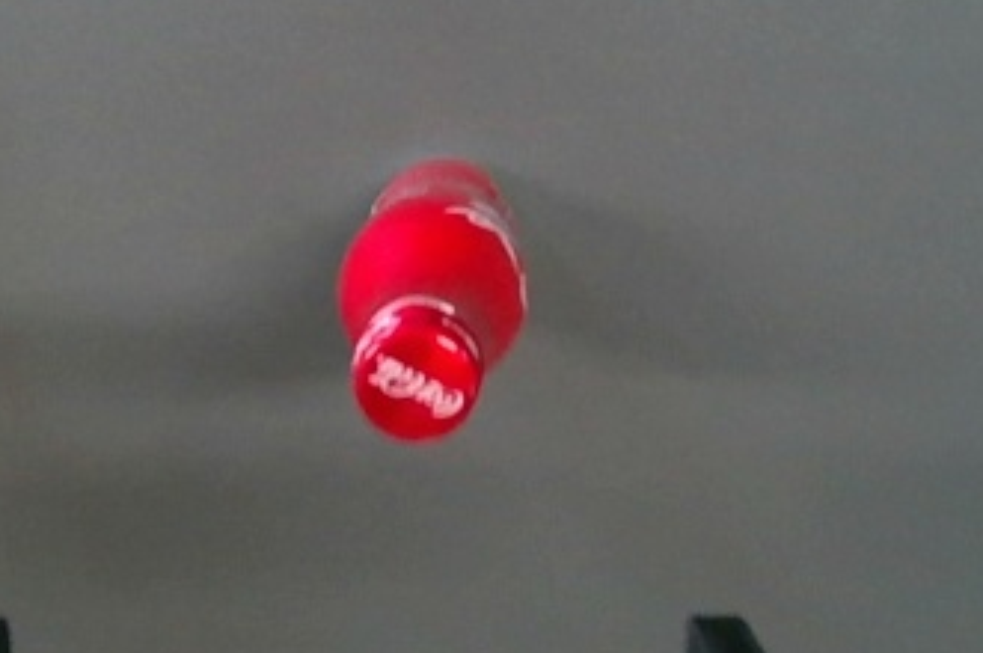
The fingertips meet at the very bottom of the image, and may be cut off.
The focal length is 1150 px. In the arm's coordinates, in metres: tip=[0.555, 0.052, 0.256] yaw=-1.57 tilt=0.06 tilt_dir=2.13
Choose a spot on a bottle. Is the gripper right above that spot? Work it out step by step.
Bottle: at (426, 325)
Spot straight below the gripper: (423, 277)
Offset right in the image: about 0.009 m
Offset up in the image: about 0.025 m (measured parallel to the ground, though from here the point appears below the landing spot)
Image right, in the arm's axes = (cos(yaw), sin(yaw)) = (cos(-1.57), sin(-1.57)) = (0.001, -1.000)
Image up, in the arm's axes = (-sin(yaw), cos(yaw)) = (1.000, 0.001)
Move = offset right * image right + offset up * image up = 0.009 * (0.001, -1.000) + 0.025 * (1.000, 0.001) = (0.025, -0.009) m
Target = tip + move = (0.555, 0.052) + (0.025, -0.009) = (0.580, 0.043) m
Length of the move = sqrt(0.025^2 + (-0.009)^2) = 0.027 m
Lined up (within 0.02 m)? 0.027 >= 0.02, so no
